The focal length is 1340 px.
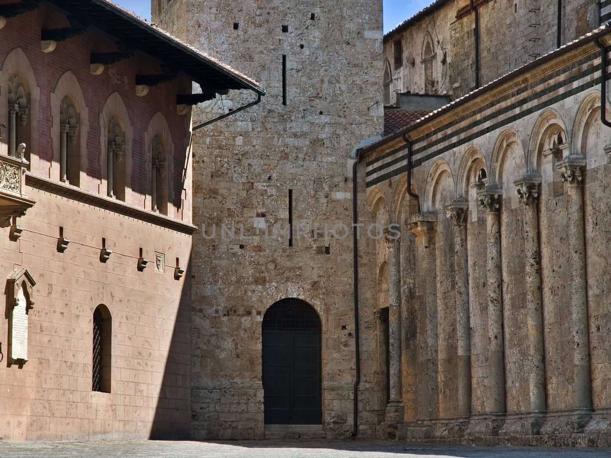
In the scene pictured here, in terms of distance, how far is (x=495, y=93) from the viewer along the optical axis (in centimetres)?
2530

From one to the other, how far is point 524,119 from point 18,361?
991 cm

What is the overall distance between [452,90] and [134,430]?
13.8 meters

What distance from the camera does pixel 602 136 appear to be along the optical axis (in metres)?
21.8

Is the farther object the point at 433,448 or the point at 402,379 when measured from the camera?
the point at 402,379

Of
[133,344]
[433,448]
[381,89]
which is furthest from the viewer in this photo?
[381,89]

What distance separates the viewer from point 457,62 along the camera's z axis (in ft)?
114

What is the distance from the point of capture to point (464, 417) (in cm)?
2579

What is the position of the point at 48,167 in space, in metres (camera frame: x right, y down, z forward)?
(-4.44, -1.06, 23.11)

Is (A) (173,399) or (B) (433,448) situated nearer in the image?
(B) (433,448)

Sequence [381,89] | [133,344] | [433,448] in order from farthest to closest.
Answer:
[381,89]
[133,344]
[433,448]

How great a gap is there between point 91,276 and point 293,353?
21.9 ft

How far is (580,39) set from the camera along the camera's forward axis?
72.1 ft

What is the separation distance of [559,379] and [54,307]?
8728 mm

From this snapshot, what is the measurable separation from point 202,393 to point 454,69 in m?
11.5

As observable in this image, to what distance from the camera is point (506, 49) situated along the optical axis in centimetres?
3202

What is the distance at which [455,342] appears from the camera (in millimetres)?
26513

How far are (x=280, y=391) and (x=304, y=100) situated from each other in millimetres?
6569

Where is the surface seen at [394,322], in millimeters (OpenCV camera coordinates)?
(1903, 2010, 28805)

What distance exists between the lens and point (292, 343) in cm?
2970

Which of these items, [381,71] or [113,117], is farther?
[381,71]

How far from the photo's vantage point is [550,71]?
23.4m

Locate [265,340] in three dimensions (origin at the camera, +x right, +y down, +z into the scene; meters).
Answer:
(-0.87, 2.45, 29.57)
